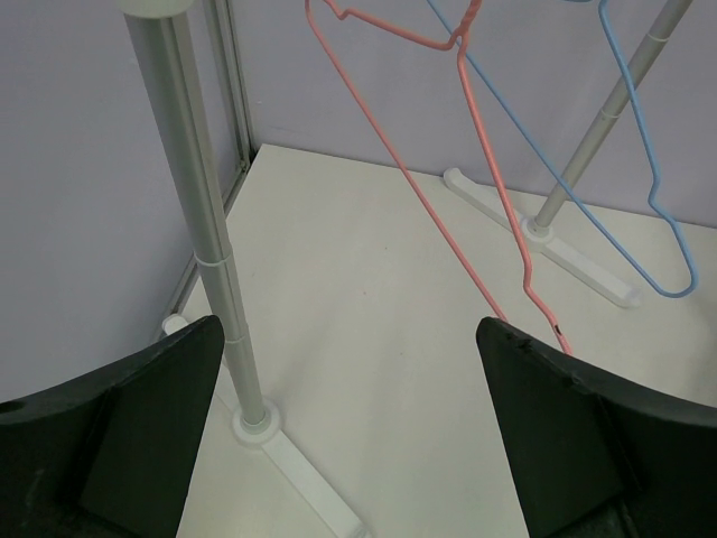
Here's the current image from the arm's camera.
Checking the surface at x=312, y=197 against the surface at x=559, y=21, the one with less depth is the surface at x=559, y=21.
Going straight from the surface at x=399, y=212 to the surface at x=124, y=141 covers 426 mm.
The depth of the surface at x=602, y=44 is 568 mm.
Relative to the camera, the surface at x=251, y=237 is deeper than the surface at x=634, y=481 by 631 mm.
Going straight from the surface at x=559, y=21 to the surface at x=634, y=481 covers 640 mm.
